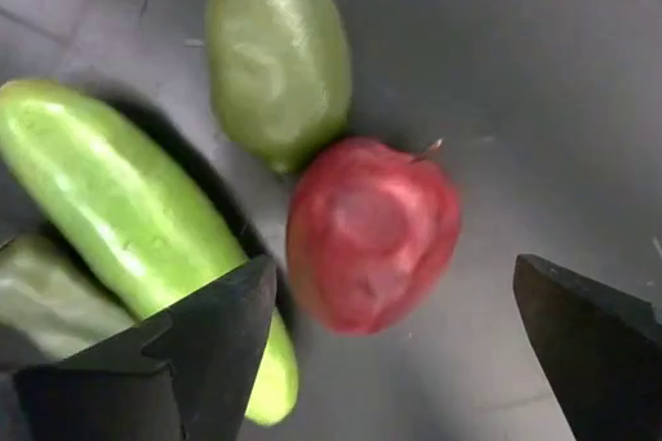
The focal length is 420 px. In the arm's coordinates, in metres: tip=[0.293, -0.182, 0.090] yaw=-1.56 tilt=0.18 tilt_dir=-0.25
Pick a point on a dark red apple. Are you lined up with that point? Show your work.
Dark red apple: pixel (371, 232)
Spot straight below the gripper: (390, 235)
Error right in the picture: about -0.007 m
Error up in the picture: about 0.001 m
Picture right, in the arm's axes = (cos(yaw), sin(yaw)) = (cos(-1.56), sin(-1.56)) = (0.011, -1.000)
Picture up, in the arm's axes = (-sin(yaw), cos(yaw)) = (1.000, 0.011)
Move = error right * picture right + error up * picture up = -0.007 * (0.011, -1.000) + 0.001 * (1.000, 0.011) = (0.001, 0.007) m
New position = tip + move = (0.293, -0.182) + (0.001, 0.007) = (0.294, -0.175) m
Length of the move = sqrt(0.001^2 + 0.007^2) = 0.007 m
Lined up (within 0.02 m)? 0.007 < 0.02, so yes
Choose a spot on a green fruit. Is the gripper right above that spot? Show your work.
Green fruit: pixel (278, 61)
Spot straight below the gripper: (390, 235)
Error right in the picture: about -0.039 m
Error up in the picture: about 0.060 m
Picture right, in the arm's axes = (cos(yaw), sin(yaw)) = (cos(-1.56), sin(-1.56)) = (0.011, -1.000)
Picture up, in the arm's axes = (-sin(yaw), cos(yaw)) = (1.000, 0.011)
Move = error right * picture right + error up * picture up = -0.039 * (0.011, -1.000) + 0.060 * (1.000, 0.011) = (0.060, 0.040) m
New position = tip + move = (0.293, -0.182) + (0.060, 0.040) = (0.353, -0.142) m
Length of the move = sqrt(0.060^2 + 0.040^2) = 0.072 m
Lined up (within 0.02 m)? 0.072 >= 0.02, so no
